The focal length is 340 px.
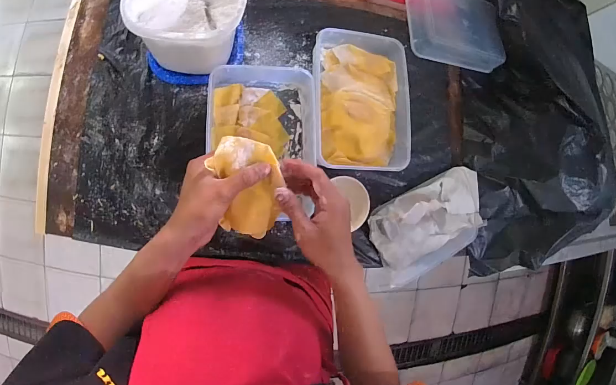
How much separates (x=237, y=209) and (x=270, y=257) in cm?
19.0

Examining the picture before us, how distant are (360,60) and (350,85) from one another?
5.8 cm

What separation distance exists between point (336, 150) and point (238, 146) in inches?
8.57

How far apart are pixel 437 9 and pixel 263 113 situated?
415 millimetres

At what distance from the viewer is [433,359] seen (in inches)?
65.53

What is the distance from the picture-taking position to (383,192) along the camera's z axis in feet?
2.052

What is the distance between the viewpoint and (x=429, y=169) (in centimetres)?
63.7

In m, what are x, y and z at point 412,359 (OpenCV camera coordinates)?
(0.587, 0.905, 1.631)

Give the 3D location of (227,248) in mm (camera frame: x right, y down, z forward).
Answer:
(-129, 93, 543)

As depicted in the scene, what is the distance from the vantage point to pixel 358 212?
569mm

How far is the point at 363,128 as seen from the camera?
1.778ft

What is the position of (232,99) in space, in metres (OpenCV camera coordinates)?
(-0.123, -0.152, 0.536)

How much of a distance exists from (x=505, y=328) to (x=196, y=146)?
2192mm

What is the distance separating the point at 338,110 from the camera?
1.771ft

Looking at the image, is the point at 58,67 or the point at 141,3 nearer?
the point at 141,3

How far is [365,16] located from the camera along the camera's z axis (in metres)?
0.617

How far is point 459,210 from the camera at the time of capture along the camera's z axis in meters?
0.647

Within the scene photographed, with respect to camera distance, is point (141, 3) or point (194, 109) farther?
point (194, 109)

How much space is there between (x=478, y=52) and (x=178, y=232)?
66.5cm

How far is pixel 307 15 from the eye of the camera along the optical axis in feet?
1.914
